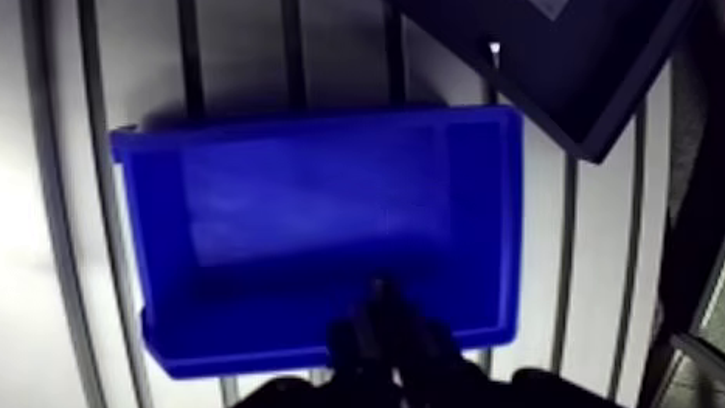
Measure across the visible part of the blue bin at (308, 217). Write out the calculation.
Real size ≈ 17.1 cm
Edges: (136, 257), (521, 220)
Apparent size = √((521 - 136)² + (257 - 220)²) = 387 px
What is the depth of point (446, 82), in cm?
28.4
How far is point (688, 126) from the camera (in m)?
1.246
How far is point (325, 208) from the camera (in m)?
0.300
